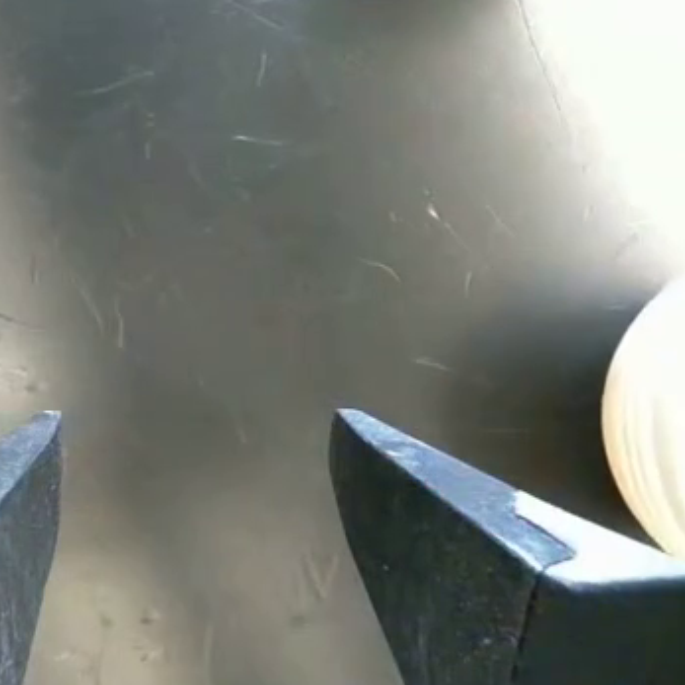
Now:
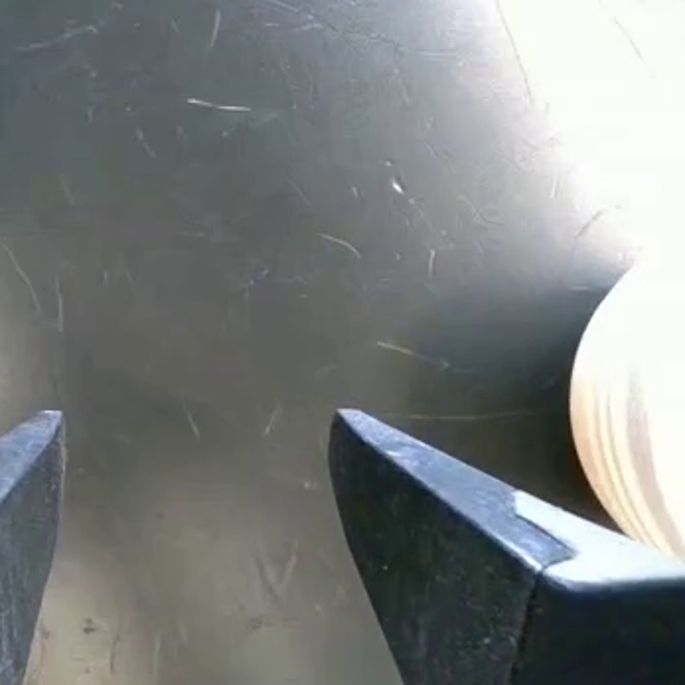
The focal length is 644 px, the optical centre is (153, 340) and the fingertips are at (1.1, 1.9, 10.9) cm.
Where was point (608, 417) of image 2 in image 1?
[636, 430]
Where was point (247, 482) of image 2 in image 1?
[288, 487]
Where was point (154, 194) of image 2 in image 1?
[205, 223]
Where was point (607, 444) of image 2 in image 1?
[635, 456]
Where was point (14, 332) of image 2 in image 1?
[77, 349]
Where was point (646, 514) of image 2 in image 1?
[671, 522]
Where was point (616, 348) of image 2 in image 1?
[645, 366]
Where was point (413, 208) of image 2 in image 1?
[450, 232]
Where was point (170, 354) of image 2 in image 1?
[218, 368]
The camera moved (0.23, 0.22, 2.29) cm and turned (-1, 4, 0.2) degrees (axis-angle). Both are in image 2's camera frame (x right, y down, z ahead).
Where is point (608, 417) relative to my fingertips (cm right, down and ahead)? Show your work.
Match in image 1: (636, 430)
Lens distortion: small
Without the rotation = (636, 430) rotated by (1, -4, -0.2) degrees = (568, 413)
Shift in x = 568 - 608 = -40 px
Pixels from centre = 568 - 153 = 415 px
Depth = (focal length × move right - pixels from centre × move ahead) / shift = (644 × 0.23 - 415 × 2.29) / (-40) = (148.12 - 950.35) / (-40) = -802.23 / (-40) = 20.1 cm
Right of the camera ≈ 14.4 cm
Down from the camera ≈ 2.4 cm
Offset = (right, down, depth) - fingertips = (14.4, 2.4, 20.1) - (1.1, 1.9, 10.9) = (13.3, 0.5, 9.2) cm
If I closed now, would that point be between the fingertips? no
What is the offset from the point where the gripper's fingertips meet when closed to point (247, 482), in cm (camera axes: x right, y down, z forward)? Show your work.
Match in image 1: (288, 487)
Lens distortion: small
Without the rotation = (288, 487) rotated by (1, -4, -0.2) degrees = (242, 473)
Shift in y = 473 - 482 = -9 px, too small to triangulate
Estimated depth ≈ 23.9 cm
Right of the camera = (x - centre x) × depth / focal length = (247 - 153) × 23.9 / 644 = 3.5 cm
Down from the camera = (y - centre y) × depth / focal length = (482 - 340) × 23.9 / 644 = 5.3 cm
Offset = (right, down, depth) - fingertips = (3.5, 5.3, 23.9) - (1.1, 1.9, 10.9) = (2.4, 3.4, 13.0) cm
If I closed now, would that point be between the fingertips? no
